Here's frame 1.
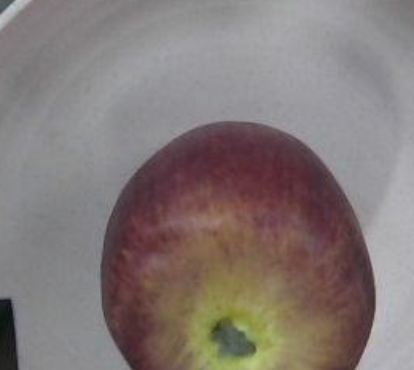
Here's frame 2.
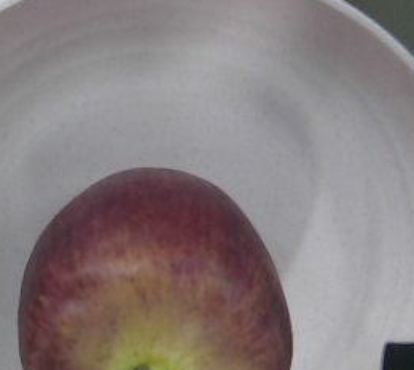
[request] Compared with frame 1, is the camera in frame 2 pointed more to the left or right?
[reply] right
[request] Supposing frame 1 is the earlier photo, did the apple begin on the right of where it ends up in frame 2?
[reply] yes
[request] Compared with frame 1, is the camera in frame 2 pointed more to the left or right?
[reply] right
